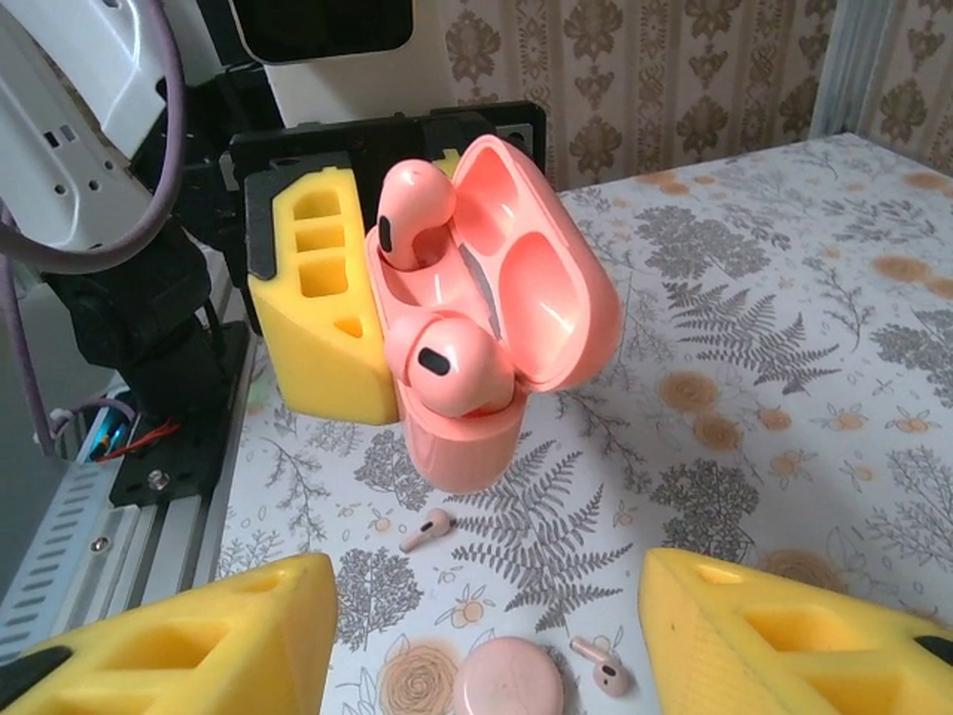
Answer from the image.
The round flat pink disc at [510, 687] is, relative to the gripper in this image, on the right.
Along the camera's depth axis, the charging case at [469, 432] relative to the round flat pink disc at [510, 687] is closer.
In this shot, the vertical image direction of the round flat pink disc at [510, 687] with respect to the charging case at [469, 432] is down.
